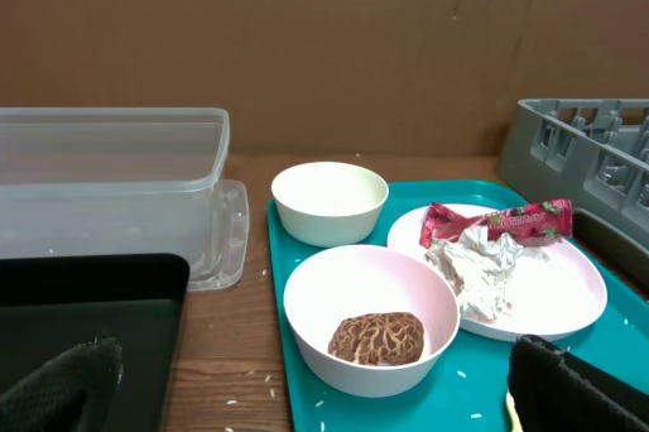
- jaw tip to the red wrapper at 537,222 distance: 321 millimetres
- end effector to the teal tray at 633,344 axial: 163 millimetres
- the white bowl at 355,281 left or right of hand: right
